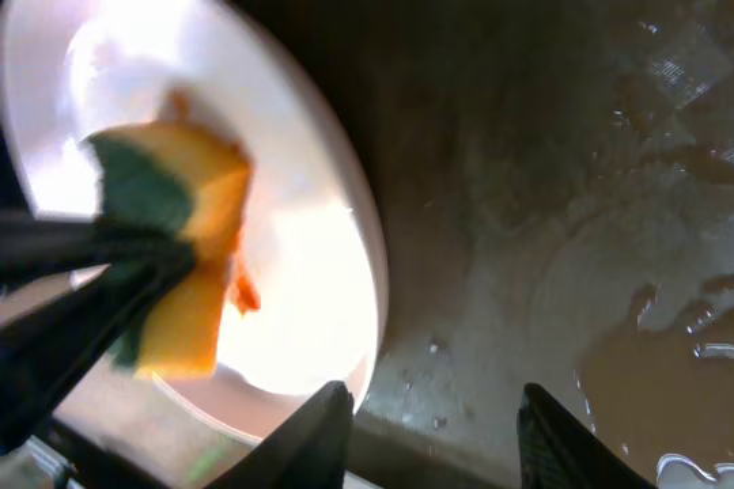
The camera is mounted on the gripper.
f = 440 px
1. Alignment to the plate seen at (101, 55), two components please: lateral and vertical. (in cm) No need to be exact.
left 12 / up 7
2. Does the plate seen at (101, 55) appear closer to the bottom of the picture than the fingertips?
no
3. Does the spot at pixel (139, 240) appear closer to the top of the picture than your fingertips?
yes
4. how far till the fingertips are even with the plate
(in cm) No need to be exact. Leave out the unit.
10
